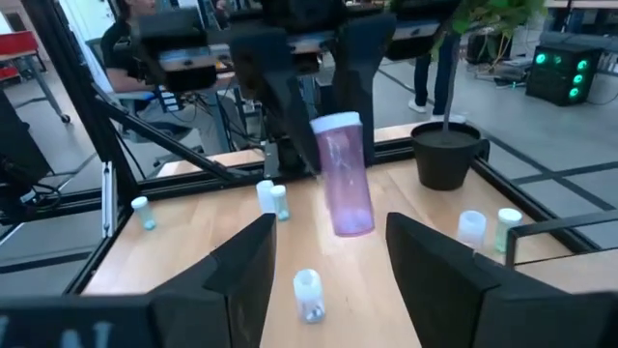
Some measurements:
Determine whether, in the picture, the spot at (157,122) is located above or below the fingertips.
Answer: above
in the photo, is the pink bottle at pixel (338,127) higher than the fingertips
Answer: yes
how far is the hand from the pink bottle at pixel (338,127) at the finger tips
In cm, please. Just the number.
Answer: 6.3
